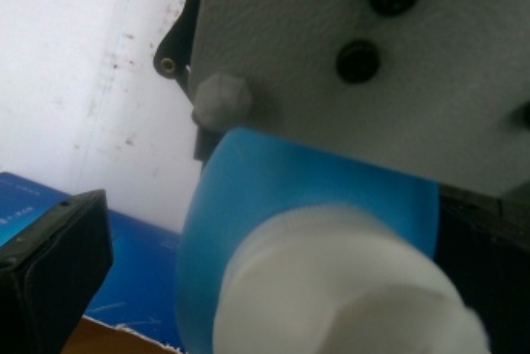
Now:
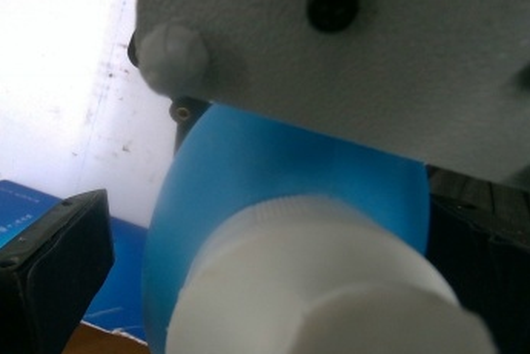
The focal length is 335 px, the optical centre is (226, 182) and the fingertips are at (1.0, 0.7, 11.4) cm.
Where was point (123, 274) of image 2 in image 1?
[126, 270]
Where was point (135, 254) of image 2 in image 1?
[139, 250]
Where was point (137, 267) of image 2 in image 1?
[141, 263]
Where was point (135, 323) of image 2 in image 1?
[139, 319]
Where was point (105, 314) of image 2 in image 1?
[107, 310]
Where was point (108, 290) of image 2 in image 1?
[110, 285]
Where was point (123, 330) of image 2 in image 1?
[126, 325]
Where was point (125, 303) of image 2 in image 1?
[128, 299]
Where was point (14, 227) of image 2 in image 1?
[15, 219]
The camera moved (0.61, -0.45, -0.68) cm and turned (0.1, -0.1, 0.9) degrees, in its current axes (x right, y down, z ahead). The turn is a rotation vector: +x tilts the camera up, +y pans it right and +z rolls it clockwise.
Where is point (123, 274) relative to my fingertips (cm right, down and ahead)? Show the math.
Same point in image 1: (126, 270)
Lens distortion: small
With the camera's turn undone = (126, 270) rotated by (-0.1, 0.1, -0.9) degrees = (128, 272)
Parallax in x = 128 - 123 = 5 px, too small to triangulate
Depth ≈ 27.8 cm
Right of the camera = (x - centre x) · depth / focal length = (123 - 226) · 27.8 / 335 = -8.5 cm
Down from the camera = (y - centre y) · depth / focal length = (274 - 182) · 27.8 / 335 = 7.6 cm
From the fingertips = (right, down, depth) - fingertips = (-8.5, 7.6, 27.8) - (1.0, 0.7, 11.4) = (-9.5, 6.9, 16.4) cm
Between the fingers? no
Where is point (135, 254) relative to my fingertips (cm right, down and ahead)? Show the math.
Same point in image 1: (139, 250)
Lens distortion: small
With the camera's turn undone = (139, 250) rotated by (-0.1, 0.1, -0.9) degrees = (141, 252)
Parallax in x = 141 - 135 = 6 px, too small to triangulate
Depth ≈ 31.5 cm
Right of the camera = (x - centre x) · depth / focal length = (135 - 226) · 31.5 / 335 = -8.6 cm
Down from the camera = (y - centre y) · depth / focal length = (254 - 182) · 31.5 / 335 = 6.8 cm
From the fingertips = (right, down, depth) - fingertips = (-8.6, 6.8, 31.5) - (1.0, 0.7, 11.4) = (-9.6, 6.1, 20.1) cm
Between the fingers? no
